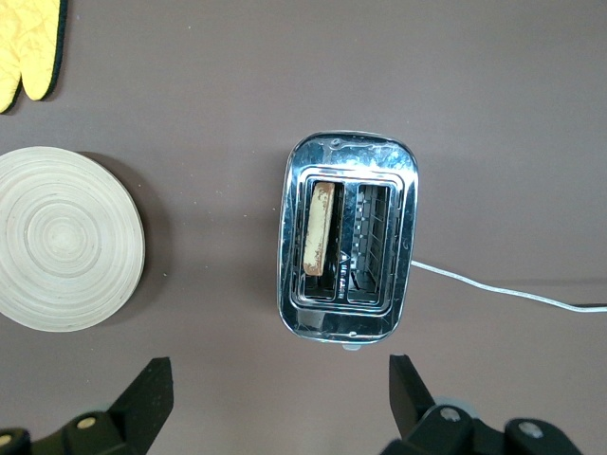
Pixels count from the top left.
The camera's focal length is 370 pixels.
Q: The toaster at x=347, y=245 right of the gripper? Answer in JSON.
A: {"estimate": true}
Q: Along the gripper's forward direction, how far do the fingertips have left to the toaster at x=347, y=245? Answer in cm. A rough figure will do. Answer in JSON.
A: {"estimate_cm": 26}
